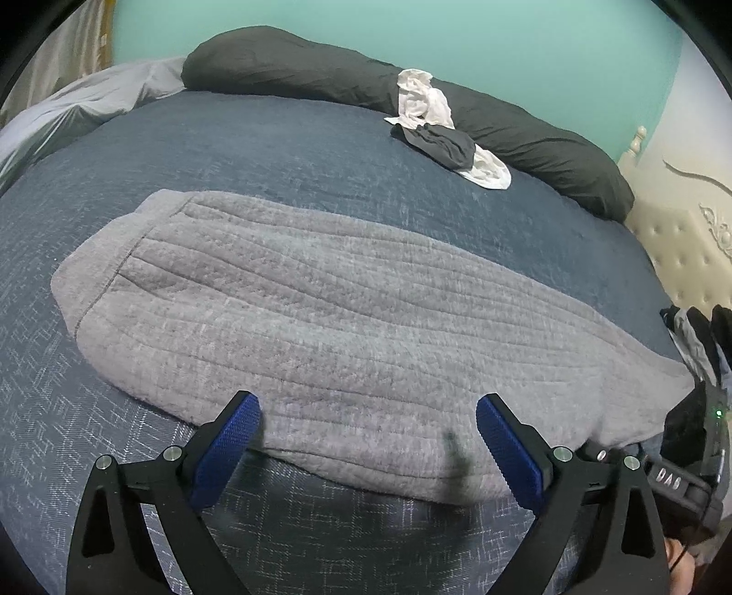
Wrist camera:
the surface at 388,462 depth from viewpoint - 13 cm
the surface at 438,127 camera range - 60 cm
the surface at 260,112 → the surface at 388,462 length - 71 cm
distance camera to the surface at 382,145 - 50 cm
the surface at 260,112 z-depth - 50 cm
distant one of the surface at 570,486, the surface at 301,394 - the surface at 301,394
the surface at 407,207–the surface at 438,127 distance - 45 cm
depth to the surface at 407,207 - 35 cm
